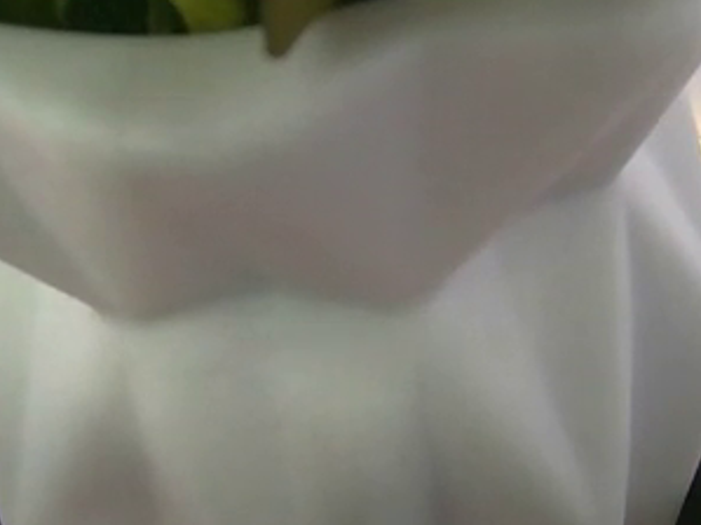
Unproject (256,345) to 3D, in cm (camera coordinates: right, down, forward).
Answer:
(-0.6, 0.6, 6.8)

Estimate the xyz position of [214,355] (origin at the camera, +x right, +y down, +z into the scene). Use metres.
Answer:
(-0.009, 0.006, 0.069)

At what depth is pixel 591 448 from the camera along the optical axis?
0.256 ft

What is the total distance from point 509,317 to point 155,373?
25mm

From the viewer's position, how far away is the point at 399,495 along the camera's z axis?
7.2 cm

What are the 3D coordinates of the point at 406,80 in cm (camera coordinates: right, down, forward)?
(0.3, -1.0, 5.7)

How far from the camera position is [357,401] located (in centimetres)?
6.9

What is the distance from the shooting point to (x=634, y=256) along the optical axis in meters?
0.078

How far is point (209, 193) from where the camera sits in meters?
0.059

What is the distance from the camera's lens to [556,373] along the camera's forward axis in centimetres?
7.4

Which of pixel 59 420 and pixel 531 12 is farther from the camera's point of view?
pixel 59 420

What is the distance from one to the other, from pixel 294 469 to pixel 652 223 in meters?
0.034

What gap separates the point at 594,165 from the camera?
0.225ft

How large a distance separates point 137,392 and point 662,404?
0.045 metres

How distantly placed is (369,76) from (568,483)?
0.124ft

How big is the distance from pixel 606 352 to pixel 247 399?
0.090 ft

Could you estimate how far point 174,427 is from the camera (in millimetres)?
71

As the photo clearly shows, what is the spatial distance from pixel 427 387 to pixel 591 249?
0.63 inches

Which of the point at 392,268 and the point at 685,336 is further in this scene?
the point at 685,336

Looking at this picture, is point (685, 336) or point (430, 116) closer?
point (430, 116)

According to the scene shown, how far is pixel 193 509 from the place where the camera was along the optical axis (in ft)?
0.243
